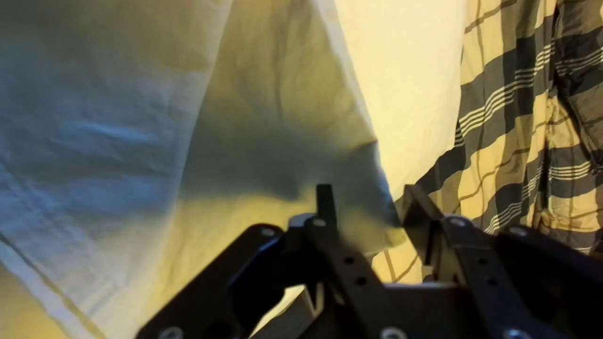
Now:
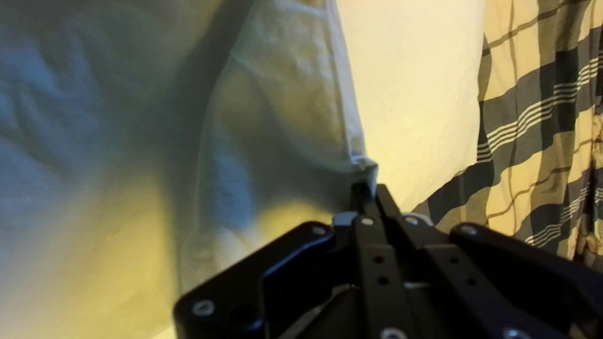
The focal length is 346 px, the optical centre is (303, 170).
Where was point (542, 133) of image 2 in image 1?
[505, 116]
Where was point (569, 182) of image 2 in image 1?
[528, 163]
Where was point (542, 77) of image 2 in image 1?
[505, 63]
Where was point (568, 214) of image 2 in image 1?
[527, 192]
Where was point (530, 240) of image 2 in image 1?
[496, 219]
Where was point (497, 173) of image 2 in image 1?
[468, 156]
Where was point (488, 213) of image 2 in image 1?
[460, 196]
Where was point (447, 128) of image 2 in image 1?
[436, 113]
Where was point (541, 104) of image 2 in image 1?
[504, 89]
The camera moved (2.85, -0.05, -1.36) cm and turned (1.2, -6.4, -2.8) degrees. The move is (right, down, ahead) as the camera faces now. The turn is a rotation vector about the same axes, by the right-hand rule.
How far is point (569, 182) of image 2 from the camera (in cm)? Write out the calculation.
Same point in image 1: (528, 163)
Lens distortion: small
Corrected for the turn = (528, 163) rotated by (-1.2, 6.4, 2.8) degrees = (587, 183)
Disparity in x = 587 − 569 = 18 px
Pixels from centre = 587 − 303 = 284 px
Depth = (focal length × move right − pixels from centre × move ahead) ÷ disparity = (346 × 2.85 − 284 × (-1.36)) ÷ 18 = (986.1 − (-386.24)) ÷ 18 = 1372.34 ÷ 18 = 76.2 cm
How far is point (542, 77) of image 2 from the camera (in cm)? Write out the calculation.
Same point in image 1: (505, 63)
Lens distortion: small
Corrected for the turn = (505, 63) rotated by (-1.2, 6.4, 2.8) degrees = (565, 75)
Disparity in x = 565 − 542 = 23 px
Pixels from centre = 565 − 303 = 262 px
Depth = (focal length × move right − pixels from centre × move ahead) ÷ disparity = (346 × 2.85 − 262 × (-1.36)) ÷ 23 = (986.1 − (-356.32)) ÷ 23 = 1342.42 ÷ 23 = 58.4 cm
